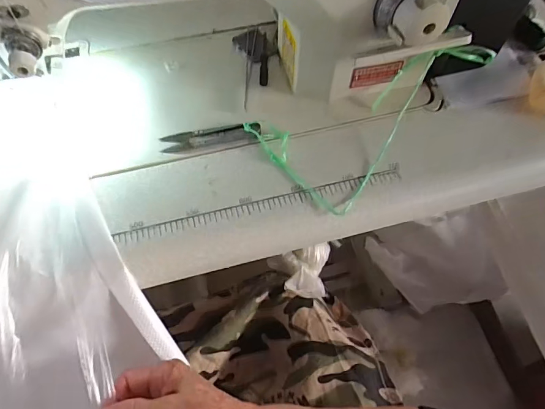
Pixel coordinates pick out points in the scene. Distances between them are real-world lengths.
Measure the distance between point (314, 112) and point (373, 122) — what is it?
0.202 feet

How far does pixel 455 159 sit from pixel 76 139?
36.4cm

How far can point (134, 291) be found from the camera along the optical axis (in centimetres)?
34.2

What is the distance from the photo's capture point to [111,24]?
1.583ft

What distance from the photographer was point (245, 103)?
41.7 centimetres

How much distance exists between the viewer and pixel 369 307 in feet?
2.955

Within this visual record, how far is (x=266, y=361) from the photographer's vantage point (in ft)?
1.589

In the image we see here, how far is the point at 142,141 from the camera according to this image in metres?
0.396

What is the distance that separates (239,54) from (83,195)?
227mm

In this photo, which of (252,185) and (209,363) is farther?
(209,363)

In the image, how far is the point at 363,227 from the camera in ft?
1.231

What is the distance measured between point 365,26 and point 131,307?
31.8 centimetres

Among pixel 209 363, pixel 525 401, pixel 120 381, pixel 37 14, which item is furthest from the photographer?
pixel 525 401

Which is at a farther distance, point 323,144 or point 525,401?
point 525,401

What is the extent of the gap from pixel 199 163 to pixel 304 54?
5.70 inches

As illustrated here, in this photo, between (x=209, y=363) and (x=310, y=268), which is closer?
(x=209, y=363)

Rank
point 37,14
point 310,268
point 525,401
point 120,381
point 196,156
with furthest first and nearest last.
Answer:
point 525,401
point 310,268
point 196,156
point 120,381
point 37,14

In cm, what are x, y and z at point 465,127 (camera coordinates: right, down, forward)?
(19.8, -7.9, 40.9)

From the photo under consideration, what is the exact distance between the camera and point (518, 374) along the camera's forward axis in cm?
75.0

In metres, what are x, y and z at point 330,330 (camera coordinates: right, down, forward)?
(0.070, 0.152, 0.482)

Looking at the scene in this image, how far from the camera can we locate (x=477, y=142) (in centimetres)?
40.2

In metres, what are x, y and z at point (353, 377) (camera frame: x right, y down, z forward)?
(0.088, 0.190, 0.439)

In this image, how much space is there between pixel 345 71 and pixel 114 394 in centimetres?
35.4
